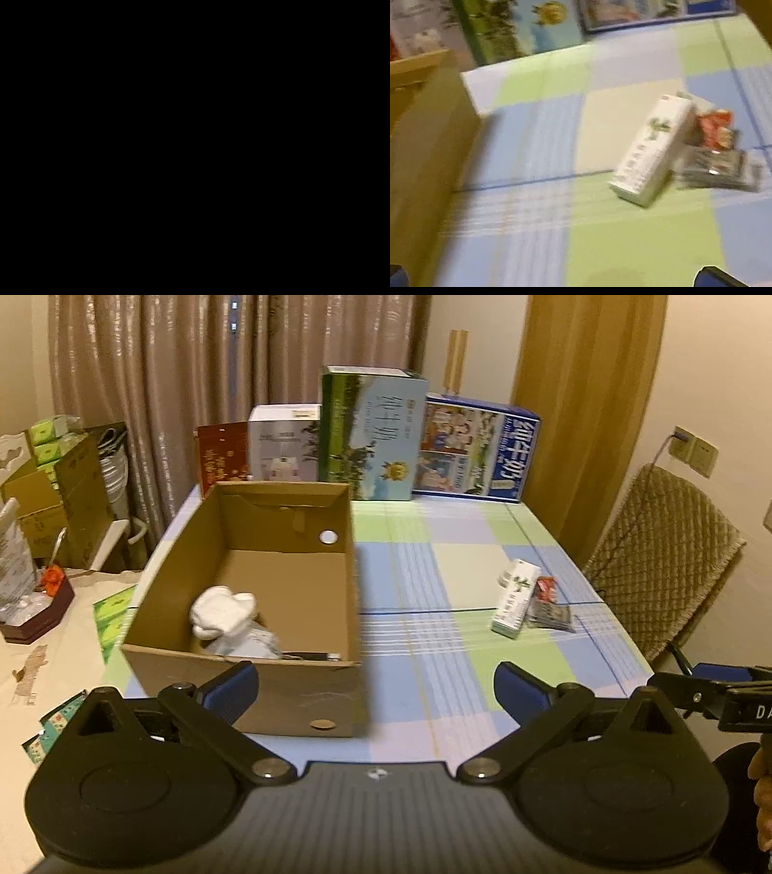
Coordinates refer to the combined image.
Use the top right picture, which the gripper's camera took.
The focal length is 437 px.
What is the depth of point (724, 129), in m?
0.451
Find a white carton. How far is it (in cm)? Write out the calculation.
Location: (648, 156)
Opposite edges: (636, 137), (673, 159)
Span in pixels = √((673 - 636)² + (159 - 137)²) = 43 px
Physical span ≈ 4.5 cm
Depth = focal length · physical span / span in pixels = 437 · 4.5 / 43 = 45.7 cm
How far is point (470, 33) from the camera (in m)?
0.735
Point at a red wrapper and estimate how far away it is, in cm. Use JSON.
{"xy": [715, 127], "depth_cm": 45.6}
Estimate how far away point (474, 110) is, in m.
0.617
